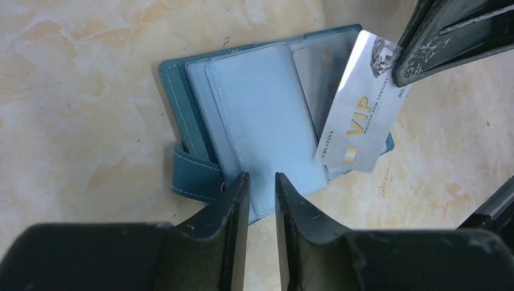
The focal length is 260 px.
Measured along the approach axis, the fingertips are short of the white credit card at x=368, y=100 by 5.2 centimeters.
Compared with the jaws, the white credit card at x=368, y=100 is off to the right.
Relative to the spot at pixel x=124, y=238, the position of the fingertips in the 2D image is higher.
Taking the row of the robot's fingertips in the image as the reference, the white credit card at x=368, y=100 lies above it.
